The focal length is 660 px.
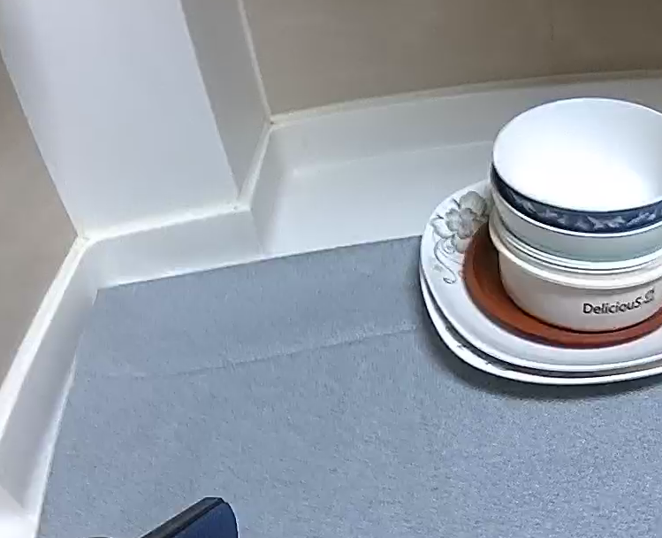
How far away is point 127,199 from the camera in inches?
20.04

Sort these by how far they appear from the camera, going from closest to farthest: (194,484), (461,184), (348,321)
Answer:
(194,484)
(348,321)
(461,184)

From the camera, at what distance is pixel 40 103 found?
1.500 feet

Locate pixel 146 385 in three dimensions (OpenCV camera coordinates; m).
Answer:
(-0.127, 0.075, 0.433)

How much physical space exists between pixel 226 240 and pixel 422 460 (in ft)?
0.834

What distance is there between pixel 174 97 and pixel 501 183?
0.245 m

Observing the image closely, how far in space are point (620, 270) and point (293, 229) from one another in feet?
0.961

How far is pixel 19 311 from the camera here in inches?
17.13

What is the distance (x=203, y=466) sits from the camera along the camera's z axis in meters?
0.373

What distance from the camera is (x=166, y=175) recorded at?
496 mm

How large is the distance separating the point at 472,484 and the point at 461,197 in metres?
0.220

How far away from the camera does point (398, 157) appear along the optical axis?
0.618 meters

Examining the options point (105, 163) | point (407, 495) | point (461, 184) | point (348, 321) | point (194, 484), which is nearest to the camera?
point (407, 495)

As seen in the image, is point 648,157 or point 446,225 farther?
point 446,225

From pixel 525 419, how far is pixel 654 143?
0.180 metres

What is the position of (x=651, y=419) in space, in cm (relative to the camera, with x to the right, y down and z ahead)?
(17.3, 8.1, 32.2)

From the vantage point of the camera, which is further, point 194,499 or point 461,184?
point 461,184

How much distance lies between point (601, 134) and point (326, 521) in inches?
10.84

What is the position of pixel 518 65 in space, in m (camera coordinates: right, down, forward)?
(0.166, -0.192, 0.575)

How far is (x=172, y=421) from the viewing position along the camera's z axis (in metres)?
0.406

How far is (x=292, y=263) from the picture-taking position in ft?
1.648

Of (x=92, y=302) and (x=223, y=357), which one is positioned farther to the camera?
(x=92, y=302)

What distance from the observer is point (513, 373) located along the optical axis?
34.0 cm
